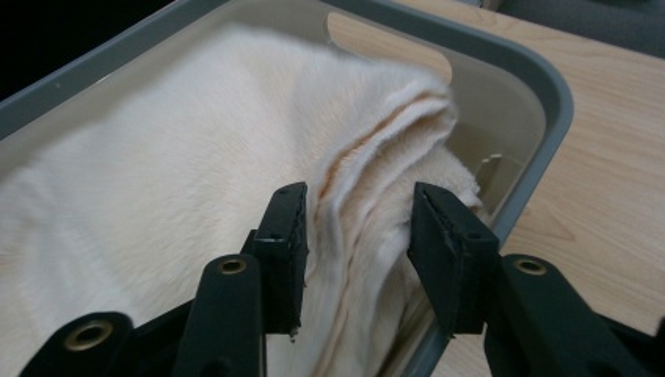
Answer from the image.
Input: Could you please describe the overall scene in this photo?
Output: A soft, pale cloth lies folded inside a plastic container with a grey rim, which rests on a light wood-look surface. Two dark gripper fingers reach in from the bottom of the view, on either side of the cloth's folds.
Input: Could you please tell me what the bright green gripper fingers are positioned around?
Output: The fingers are black, around folded fabric.
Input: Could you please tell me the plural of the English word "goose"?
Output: Geese
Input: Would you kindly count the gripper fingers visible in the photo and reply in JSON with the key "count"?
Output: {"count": 2}
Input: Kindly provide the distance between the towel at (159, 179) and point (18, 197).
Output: roughly 5.9 cm
